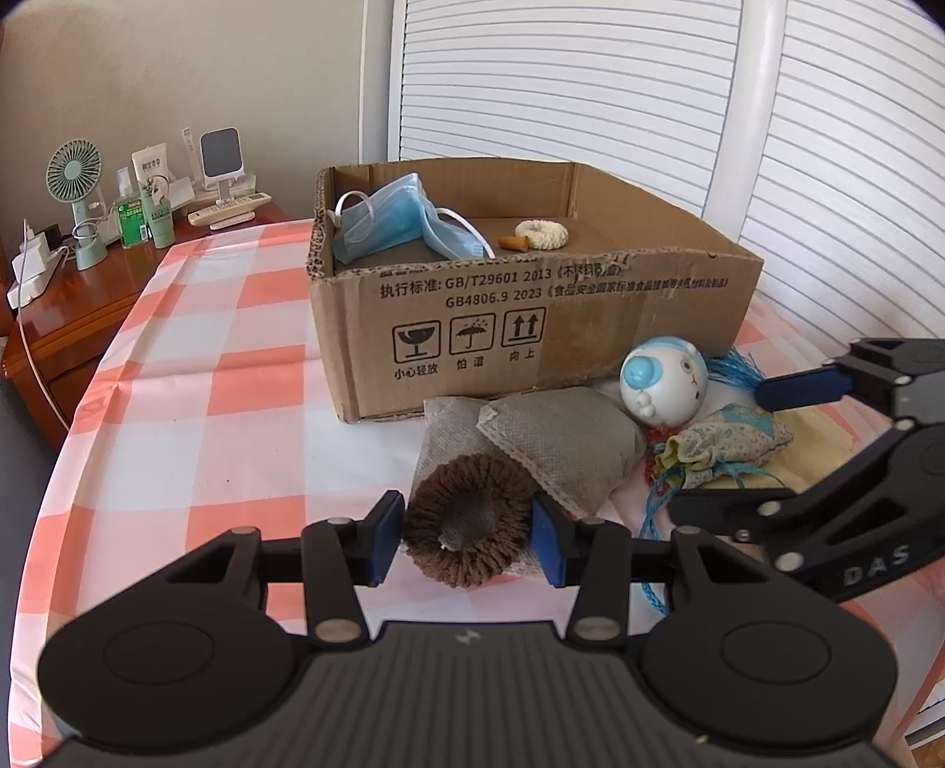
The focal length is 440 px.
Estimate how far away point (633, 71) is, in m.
0.402
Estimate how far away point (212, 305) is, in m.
0.275
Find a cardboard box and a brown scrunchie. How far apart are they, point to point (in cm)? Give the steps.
Cardboard box: pixel (532, 331), depth ~ 19.1 cm
Brown scrunchie: pixel (461, 479), depth ~ 12.6 cm
Offset across the image ~ 6.0 cm
Depth offset = 19.1 - 12.6 = 6.5 cm
Total distance = sqrt(offset across the image**2 + depth offset**2) = sqrt(6.0**2 + 6.5**2) = 8.8 cm
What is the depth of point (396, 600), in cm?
14.0
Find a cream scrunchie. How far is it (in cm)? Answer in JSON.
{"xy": [541, 235], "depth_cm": 32.3}
